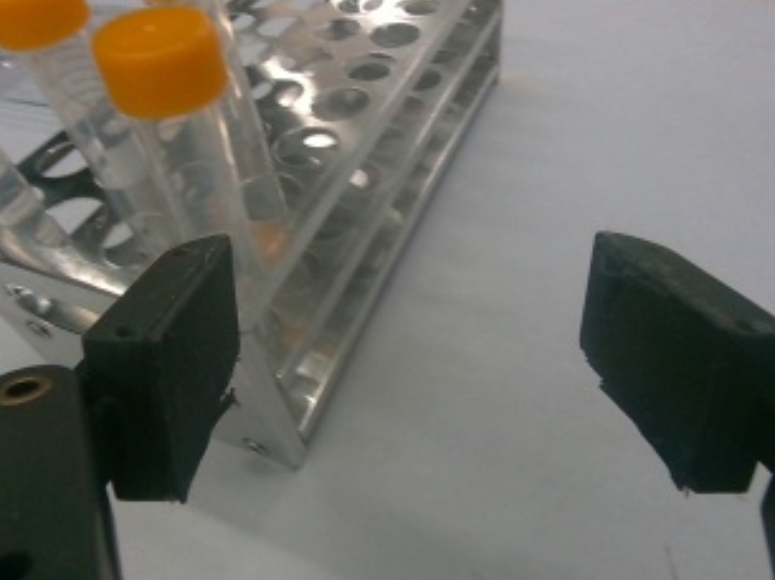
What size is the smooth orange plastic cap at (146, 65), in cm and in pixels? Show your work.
Actual size: about 2.0 cm
Opposite edges: (104, 78), (216, 45)
Size in pixels = sqrt((216 - 104)^2 + (78 - 45)^2) = 117 px
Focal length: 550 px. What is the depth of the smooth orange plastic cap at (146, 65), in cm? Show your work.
Distance = focal length * actual size / size in pixels = 550 * 2.0 / 117 = 9.4 cm
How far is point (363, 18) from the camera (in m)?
0.210
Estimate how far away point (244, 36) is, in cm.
21.2
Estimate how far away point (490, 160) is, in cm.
26.4
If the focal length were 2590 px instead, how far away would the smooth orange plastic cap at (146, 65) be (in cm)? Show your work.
Distance = focal length * actual size / size in pixels = 2590 * 2.0 / 117 = 44.3 cm
